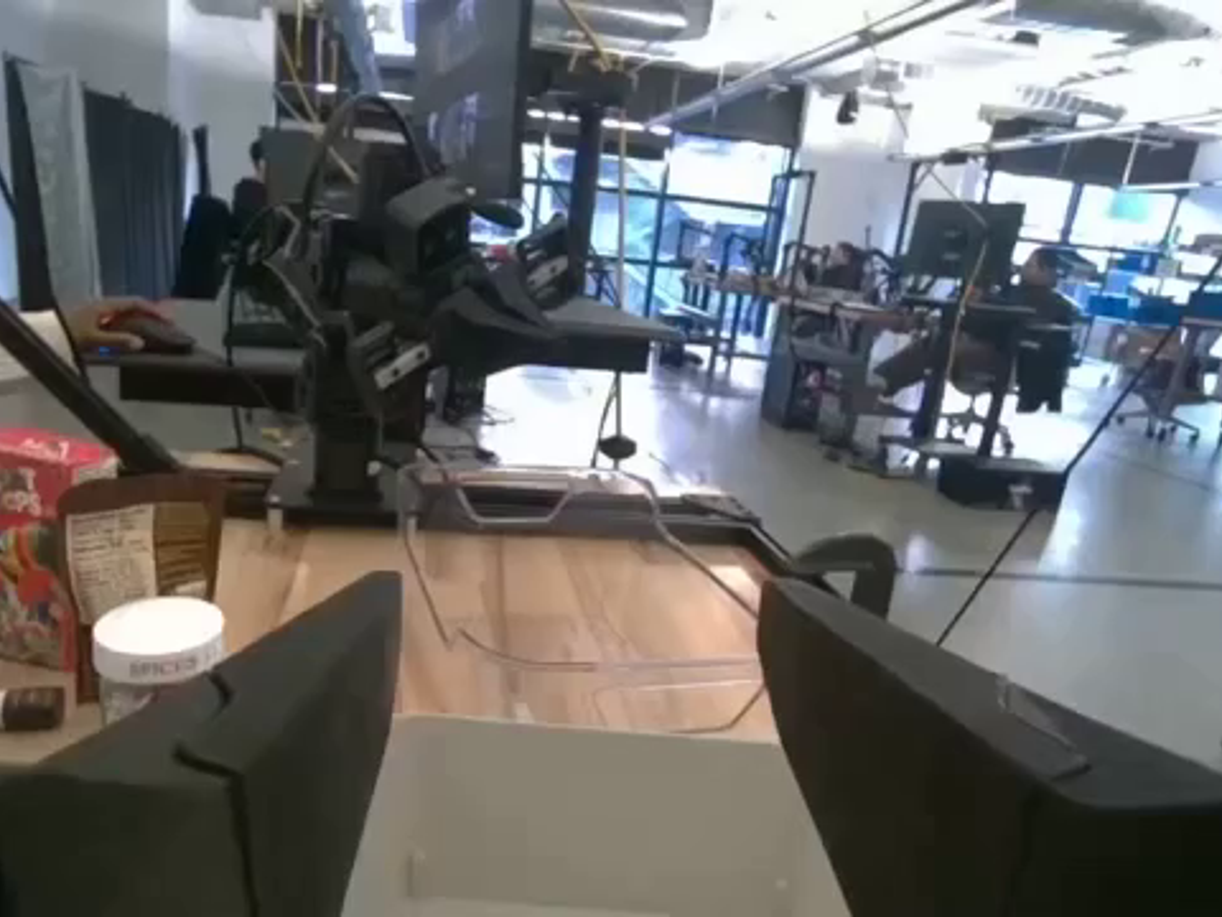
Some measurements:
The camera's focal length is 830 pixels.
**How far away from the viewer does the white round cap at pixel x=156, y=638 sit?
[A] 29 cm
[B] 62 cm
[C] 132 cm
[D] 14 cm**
[A]

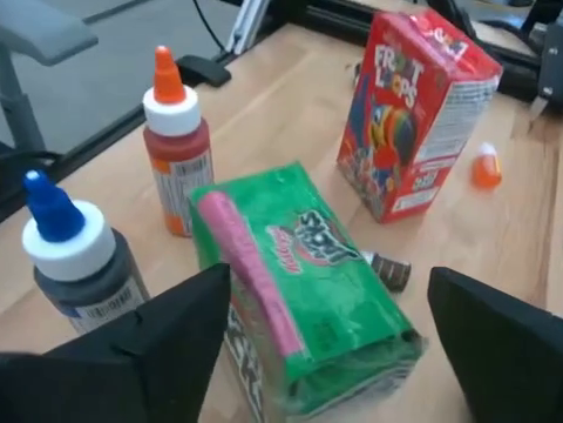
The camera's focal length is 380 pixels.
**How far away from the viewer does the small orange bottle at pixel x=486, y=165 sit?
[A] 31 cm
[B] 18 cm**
[A]

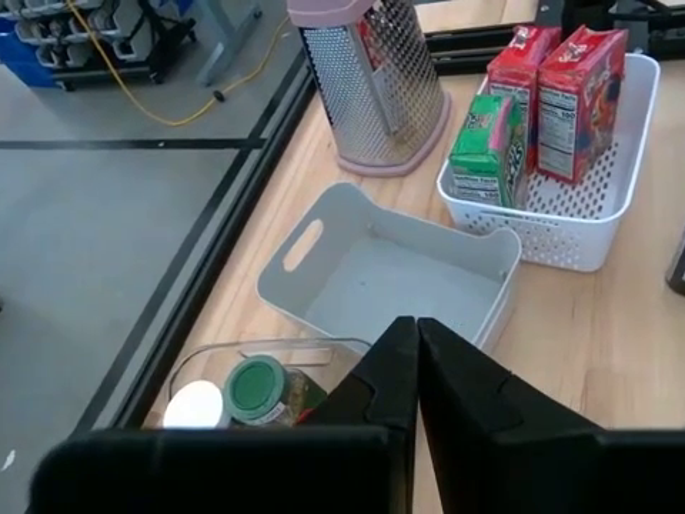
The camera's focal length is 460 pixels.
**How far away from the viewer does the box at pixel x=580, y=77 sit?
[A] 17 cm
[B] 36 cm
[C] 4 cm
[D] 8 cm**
[B]

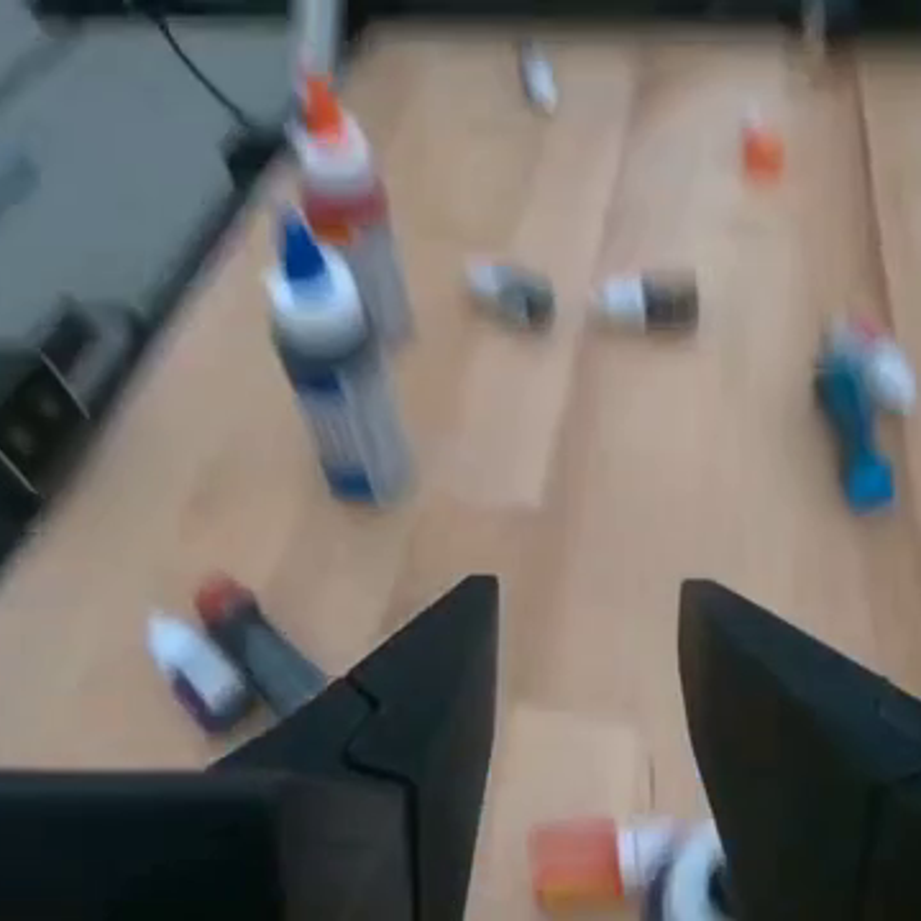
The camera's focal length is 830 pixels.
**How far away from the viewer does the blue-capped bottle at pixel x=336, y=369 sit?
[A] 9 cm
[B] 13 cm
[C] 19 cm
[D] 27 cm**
[D]

